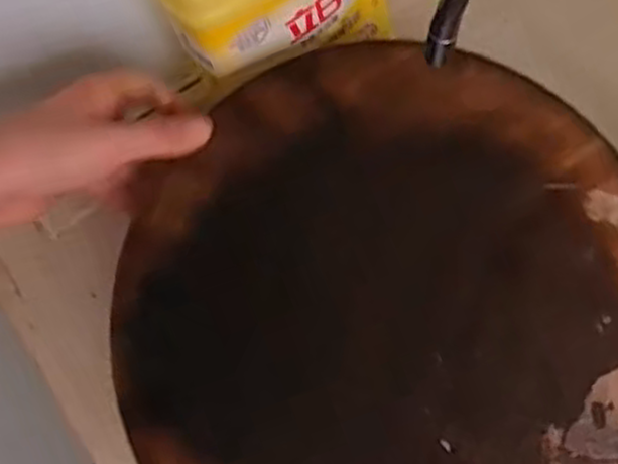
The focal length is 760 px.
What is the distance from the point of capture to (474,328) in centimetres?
48.3

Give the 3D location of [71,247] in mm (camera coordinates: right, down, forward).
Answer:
(-179, 16, 624)

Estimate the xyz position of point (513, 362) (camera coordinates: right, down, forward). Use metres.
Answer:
(0.134, 0.085, 0.479)

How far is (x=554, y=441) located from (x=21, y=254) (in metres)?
0.42

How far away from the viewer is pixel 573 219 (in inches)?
19.58

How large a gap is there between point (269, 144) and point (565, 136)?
20.2cm

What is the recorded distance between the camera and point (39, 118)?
0.43m

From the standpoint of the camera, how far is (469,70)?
1.665 feet

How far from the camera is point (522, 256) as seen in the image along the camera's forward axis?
1.596 feet

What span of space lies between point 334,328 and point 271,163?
0.11m

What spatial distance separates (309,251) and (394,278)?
0.06 m

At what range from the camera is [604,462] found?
1.529 ft

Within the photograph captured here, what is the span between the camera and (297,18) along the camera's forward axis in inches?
19.97

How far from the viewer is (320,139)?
0.46 meters

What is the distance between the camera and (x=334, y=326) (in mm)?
477

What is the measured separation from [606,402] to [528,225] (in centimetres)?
12.9

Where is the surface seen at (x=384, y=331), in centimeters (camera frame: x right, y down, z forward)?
(4.9, 6.4, 48.1)
